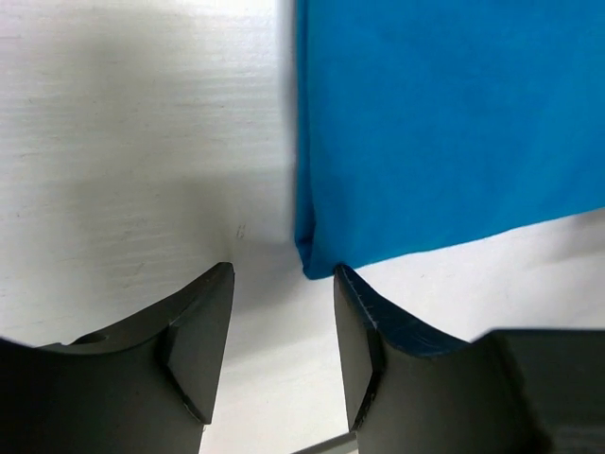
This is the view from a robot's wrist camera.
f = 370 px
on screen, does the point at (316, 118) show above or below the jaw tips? above
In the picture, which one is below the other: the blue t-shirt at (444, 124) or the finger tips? the finger tips
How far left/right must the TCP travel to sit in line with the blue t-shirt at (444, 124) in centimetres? 6.5 cm right
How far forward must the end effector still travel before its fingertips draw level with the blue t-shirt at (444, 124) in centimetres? roughly 4.6 cm
